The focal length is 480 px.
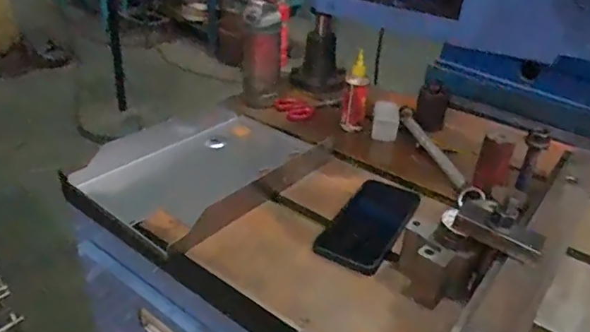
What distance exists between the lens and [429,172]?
2.435 feet

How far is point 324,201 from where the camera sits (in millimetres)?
629

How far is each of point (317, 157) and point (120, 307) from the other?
0.709 metres

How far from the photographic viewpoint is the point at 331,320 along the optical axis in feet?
1.589

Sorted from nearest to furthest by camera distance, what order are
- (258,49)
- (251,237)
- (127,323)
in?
(251,237), (258,49), (127,323)

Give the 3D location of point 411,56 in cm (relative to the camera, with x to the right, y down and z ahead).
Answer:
(27.3, -25.8, 112.6)

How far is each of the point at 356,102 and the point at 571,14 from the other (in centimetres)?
33.5

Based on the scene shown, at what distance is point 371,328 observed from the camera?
1.551 ft

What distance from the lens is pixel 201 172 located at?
0.771 m

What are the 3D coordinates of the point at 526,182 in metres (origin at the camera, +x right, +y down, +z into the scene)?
(0.277, 0.020, 0.576)

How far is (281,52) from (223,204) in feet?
1.481

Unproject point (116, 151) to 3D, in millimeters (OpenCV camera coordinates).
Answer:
(-257, -21, 696)

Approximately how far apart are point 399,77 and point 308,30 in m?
0.299

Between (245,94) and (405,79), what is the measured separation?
429 mm

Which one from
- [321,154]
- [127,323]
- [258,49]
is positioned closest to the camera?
[321,154]

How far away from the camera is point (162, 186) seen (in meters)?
0.736

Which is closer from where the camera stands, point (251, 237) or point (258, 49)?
point (251, 237)

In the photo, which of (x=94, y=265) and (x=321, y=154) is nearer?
(x=321, y=154)

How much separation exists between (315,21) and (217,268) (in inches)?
23.39

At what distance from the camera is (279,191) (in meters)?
0.648

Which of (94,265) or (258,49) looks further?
(94,265)

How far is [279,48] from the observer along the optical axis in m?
0.934

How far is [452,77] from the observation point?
807 millimetres
